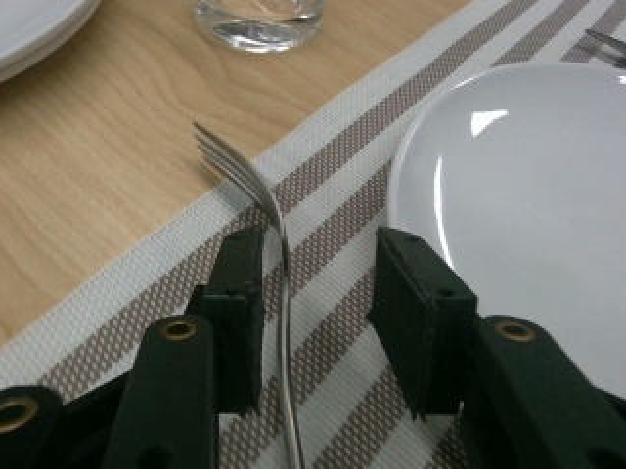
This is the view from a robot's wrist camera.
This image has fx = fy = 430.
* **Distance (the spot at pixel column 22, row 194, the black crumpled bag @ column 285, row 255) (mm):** Not in this picture.
